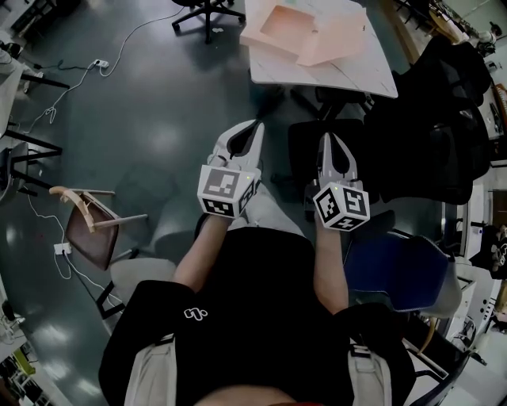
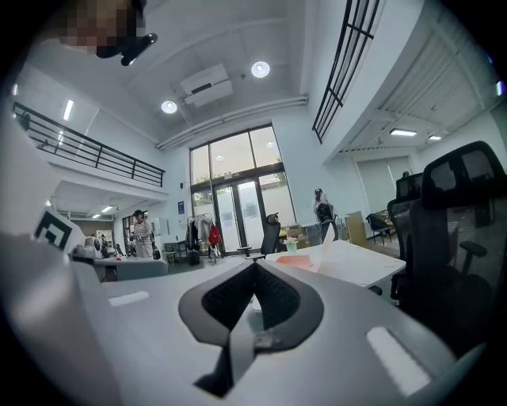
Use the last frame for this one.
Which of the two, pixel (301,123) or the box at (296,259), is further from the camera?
pixel (301,123)

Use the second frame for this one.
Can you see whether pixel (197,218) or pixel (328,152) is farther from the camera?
pixel (197,218)

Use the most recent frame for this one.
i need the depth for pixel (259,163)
roughly 12.8 ft

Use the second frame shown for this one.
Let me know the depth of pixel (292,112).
roughly 11.9 ft

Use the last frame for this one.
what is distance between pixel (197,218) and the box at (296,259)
roughly 11.6 ft

